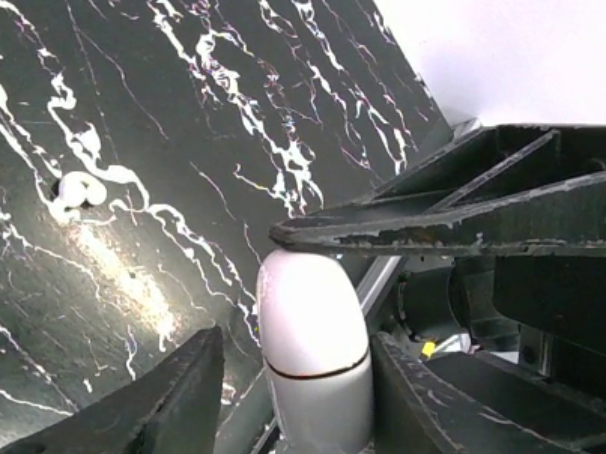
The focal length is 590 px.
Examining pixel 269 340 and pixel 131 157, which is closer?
pixel 269 340

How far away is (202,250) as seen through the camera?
41.9 cm

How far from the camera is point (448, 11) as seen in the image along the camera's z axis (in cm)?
69.6

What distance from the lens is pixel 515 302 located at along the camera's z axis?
0.18m

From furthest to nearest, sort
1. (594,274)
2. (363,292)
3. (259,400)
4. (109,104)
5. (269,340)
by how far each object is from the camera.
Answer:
1. (363,292)
2. (259,400)
3. (109,104)
4. (594,274)
5. (269,340)

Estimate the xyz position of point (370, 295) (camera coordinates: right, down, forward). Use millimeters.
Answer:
(60, 62, 523)

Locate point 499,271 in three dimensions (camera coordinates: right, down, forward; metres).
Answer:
(0.063, 0.014, 0.186)

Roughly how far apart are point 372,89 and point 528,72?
21.6 cm

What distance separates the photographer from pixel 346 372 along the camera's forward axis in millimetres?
117

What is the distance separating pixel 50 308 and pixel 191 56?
0.22 m

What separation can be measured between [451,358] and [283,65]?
0.40 m

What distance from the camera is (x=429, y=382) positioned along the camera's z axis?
104 mm

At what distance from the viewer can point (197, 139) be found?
0.44m

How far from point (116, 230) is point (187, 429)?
29.1cm

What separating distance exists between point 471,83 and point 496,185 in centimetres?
63.3

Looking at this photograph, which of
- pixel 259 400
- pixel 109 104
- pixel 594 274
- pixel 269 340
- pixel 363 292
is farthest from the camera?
pixel 363 292

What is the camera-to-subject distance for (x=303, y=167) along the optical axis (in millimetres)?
512

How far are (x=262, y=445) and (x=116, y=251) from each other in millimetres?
174

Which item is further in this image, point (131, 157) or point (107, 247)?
point (131, 157)

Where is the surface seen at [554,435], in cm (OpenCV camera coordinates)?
(5.9, 4.9, 13.4)

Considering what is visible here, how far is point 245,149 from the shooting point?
1.549 feet

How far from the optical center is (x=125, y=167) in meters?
0.39

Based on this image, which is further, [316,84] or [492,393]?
[316,84]
